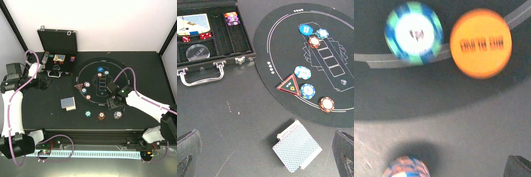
### Please tell me the depth of the orange disc at (481, 42) as seen from the camera. I need it in centimetres. No need to be exact.
17 cm

### Camera distance of point (475, 155) (centimetres)? No need to be exact.
19 cm

### Estimate depth: point (376, 68). I need it in centimetres. No need to be exact.
16 cm

